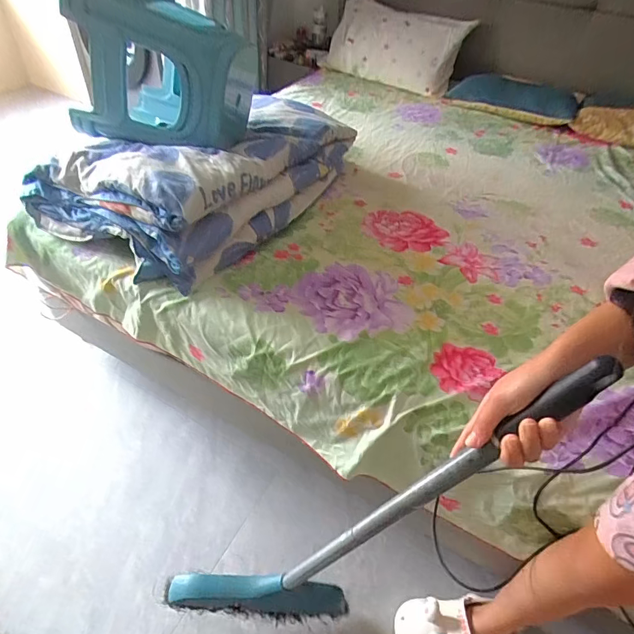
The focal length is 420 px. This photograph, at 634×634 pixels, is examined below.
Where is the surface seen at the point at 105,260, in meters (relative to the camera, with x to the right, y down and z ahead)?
(-0.457, -0.122, 0.902)

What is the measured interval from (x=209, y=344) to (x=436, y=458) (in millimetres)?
483

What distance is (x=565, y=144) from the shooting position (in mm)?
1608

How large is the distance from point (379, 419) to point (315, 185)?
0.680 meters

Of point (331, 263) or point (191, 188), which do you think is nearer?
point (191, 188)

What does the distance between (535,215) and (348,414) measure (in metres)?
0.863

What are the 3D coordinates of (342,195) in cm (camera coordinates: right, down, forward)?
(7.4, -34.9, 119.4)

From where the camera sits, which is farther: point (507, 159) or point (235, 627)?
point (507, 159)

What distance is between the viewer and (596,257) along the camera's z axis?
1.106 metres

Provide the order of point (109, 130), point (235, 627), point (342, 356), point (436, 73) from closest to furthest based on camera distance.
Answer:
point (342, 356), point (235, 627), point (109, 130), point (436, 73)

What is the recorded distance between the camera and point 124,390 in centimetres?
120.0

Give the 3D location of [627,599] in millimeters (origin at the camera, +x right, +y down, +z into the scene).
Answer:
(411, 374, 552)

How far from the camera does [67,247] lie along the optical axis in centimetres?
91.7

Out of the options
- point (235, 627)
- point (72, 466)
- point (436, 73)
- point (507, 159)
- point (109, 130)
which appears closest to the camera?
point (235, 627)

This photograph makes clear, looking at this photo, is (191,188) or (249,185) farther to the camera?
(249,185)

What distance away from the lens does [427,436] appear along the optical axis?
0.711 metres

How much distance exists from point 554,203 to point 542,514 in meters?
0.967

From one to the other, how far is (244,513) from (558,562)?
67.3 centimetres

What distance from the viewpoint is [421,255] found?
1027mm

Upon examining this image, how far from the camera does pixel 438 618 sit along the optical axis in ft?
2.724

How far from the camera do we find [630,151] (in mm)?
1577

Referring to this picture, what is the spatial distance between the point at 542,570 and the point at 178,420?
2.975 feet

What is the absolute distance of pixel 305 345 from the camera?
793mm
